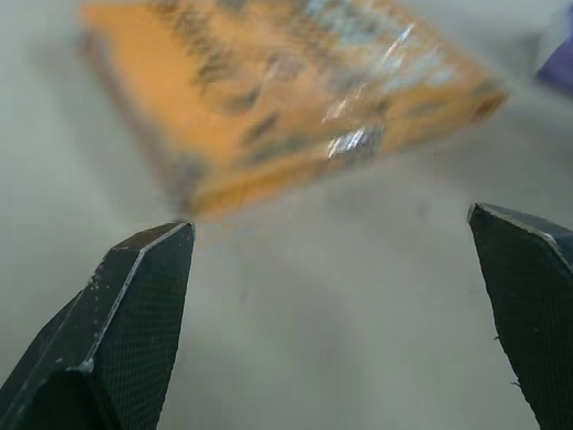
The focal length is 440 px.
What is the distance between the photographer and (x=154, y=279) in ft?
0.251

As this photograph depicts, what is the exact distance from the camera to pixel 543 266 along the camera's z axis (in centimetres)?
7.2

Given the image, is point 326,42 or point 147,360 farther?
point 326,42

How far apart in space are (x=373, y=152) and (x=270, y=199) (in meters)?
0.068

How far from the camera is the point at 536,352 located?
0.074 meters

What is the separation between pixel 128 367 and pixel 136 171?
155 millimetres

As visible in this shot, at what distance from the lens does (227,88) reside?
0.222 m

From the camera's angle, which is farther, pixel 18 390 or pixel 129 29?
pixel 129 29

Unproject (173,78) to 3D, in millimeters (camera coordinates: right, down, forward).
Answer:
(-56, -68, 217)

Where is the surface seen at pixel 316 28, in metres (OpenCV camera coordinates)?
(0.020, -0.125, 0.288)

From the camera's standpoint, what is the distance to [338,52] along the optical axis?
27.1 cm

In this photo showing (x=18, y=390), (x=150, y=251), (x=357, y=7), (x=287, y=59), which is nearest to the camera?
(x=18, y=390)

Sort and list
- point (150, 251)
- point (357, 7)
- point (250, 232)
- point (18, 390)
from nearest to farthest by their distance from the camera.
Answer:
point (18, 390) < point (150, 251) < point (250, 232) < point (357, 7)

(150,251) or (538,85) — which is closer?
(150,251)

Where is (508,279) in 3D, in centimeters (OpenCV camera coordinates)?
(4.3, 1.3, 8.4)

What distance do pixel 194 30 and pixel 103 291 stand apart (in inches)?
8.74

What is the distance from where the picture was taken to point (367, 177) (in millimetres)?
238

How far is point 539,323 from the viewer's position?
7.3 centimetres

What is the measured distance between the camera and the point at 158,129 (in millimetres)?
192

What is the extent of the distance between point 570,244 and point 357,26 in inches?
10.60

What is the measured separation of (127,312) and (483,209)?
0.249ft

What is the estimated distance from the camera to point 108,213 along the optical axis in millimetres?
185
